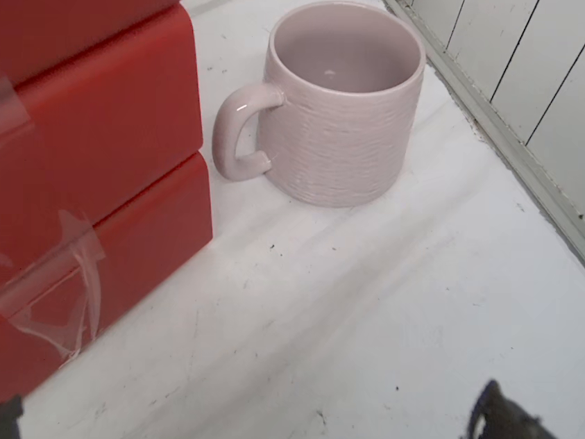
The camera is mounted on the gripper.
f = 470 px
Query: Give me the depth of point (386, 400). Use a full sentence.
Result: Relative to the camera, point (386, 400) sits at a depth of 25.5 centimeters.
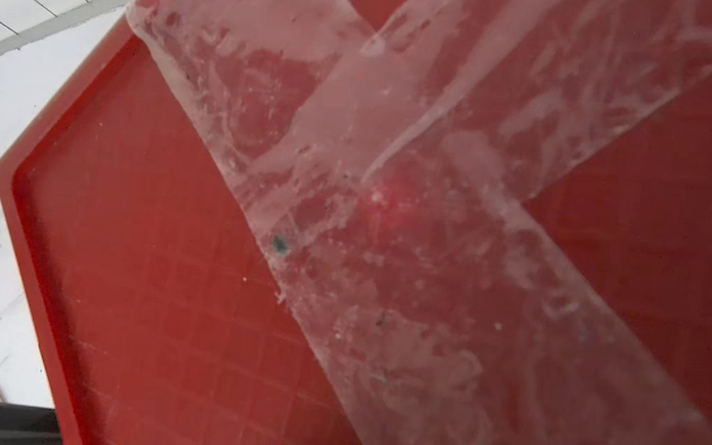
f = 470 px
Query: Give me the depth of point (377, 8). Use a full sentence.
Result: Relative to the camera, point (377, 8) sits at a depth of 11.9 centimeters.
